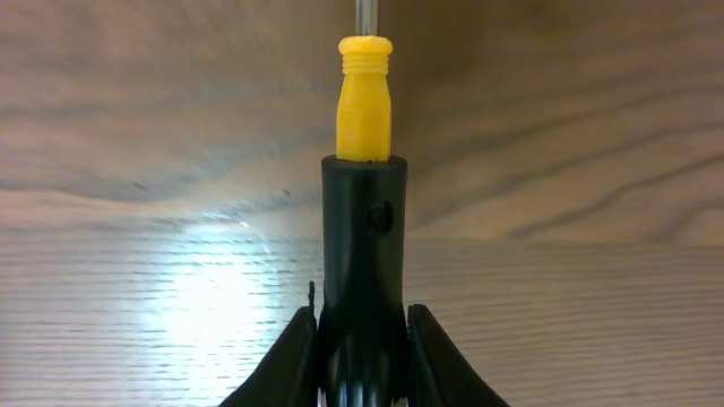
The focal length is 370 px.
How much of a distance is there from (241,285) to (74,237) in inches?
3.00

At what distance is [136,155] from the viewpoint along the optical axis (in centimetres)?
15.4

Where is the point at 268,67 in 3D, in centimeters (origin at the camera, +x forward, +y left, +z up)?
(14.8, 3.6, 5.5)

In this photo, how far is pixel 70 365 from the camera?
0.18 m

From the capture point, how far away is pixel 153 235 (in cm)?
16.2

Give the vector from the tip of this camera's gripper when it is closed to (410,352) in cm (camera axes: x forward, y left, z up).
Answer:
(-2.1, -1.1, 0.5)

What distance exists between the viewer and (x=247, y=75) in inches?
5.86

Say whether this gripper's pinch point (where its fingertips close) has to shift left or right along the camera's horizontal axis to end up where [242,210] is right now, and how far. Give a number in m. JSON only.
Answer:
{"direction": "left", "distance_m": 0.051}

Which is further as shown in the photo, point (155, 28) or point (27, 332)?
point (27, 332)

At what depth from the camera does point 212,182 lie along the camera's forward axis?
6.22 inches

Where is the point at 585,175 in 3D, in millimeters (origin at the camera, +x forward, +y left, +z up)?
(164, -102, 12)

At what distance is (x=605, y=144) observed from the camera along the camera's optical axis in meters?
0.16

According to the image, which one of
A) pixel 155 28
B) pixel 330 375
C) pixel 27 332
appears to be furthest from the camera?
pixel 27 332

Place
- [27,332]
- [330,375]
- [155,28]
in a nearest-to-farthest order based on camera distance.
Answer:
[330,375]
[155,28]
[27,332]

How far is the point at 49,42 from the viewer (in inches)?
5.65

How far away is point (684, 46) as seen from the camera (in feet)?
0.50

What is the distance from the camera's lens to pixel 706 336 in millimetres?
186

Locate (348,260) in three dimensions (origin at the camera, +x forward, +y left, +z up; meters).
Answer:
(0.076, 0.002, -0.012)

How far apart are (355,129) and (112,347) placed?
0.17 meters

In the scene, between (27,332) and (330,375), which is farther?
(27,332)

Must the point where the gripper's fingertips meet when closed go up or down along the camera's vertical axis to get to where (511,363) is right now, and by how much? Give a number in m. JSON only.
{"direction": "down", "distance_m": 0.047}

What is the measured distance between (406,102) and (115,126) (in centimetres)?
12.1

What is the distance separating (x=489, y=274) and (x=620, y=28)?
118mm

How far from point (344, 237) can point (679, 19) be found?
175mm

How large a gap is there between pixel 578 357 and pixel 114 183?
236 millimetres

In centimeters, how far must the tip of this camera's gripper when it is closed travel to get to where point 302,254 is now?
7.7

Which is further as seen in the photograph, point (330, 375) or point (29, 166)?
point (29, 166)
